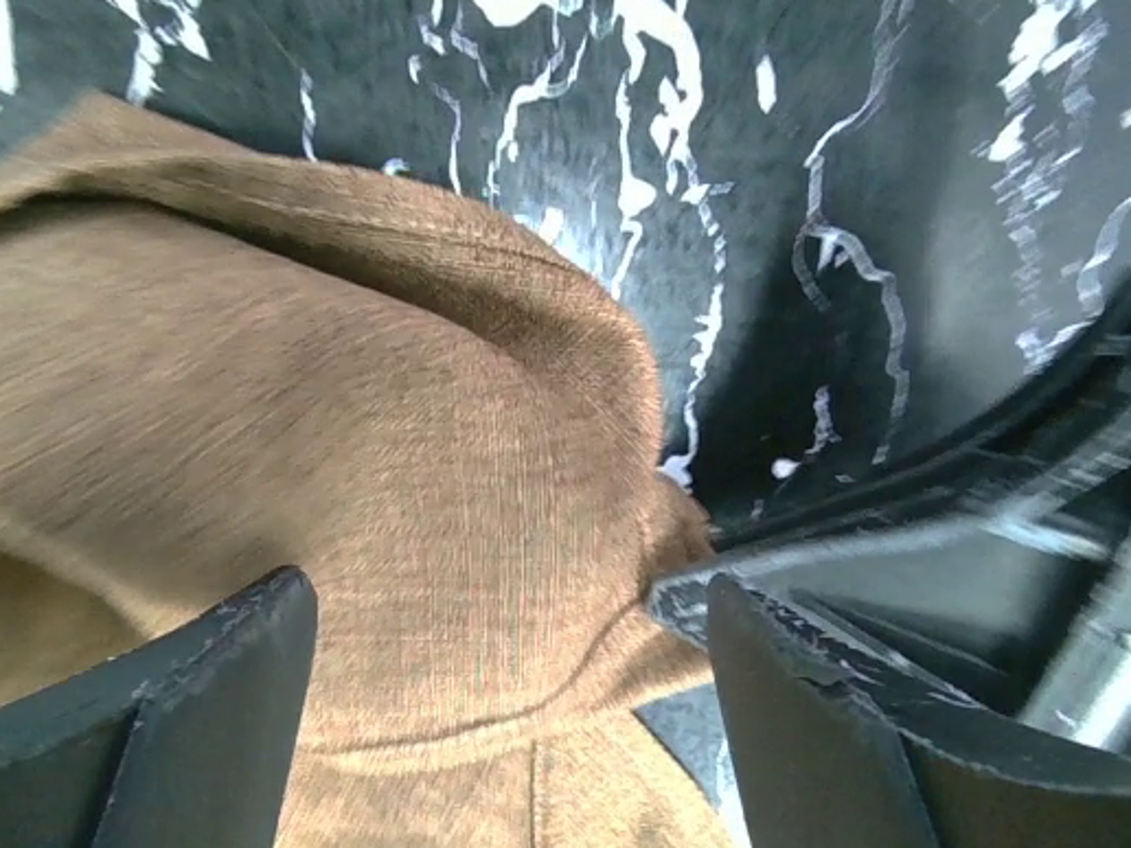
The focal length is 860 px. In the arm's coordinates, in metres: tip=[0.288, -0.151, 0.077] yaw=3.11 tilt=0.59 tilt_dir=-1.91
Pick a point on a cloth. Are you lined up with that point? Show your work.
Cloth: pixel (169, 364)
Going straight down, the gripper lands at: (492, 539)
Offset right in the picture: about -0.057 m
Offset up in the picture: about 0.037 m
Picture right, in the arm's axes = (cos(yaw), sin(yaw)) = (cos(3.11), sin(3.11)) = (-1.000, 0.032)
Picture up, in the arm's axes = (-sin(yaw), cos(yaw)) = (-0.032, -1.000)
Move = offset right * picture right + offset up * picture up = -0.057 * (-1.000, 0.032) + 0.037 * (-0.032, -1.000) = (0.056, -0.039) m
New position = tip + move = (0.288, -0.151) + (0.056, -0.039) = (0.344, -0.190) m
Distance to move = sqrt(0.056^2 + (-0.039)^2) = 0.068 m
Lined up (within 0.02 m)? 0.068 >= 0.02, so no
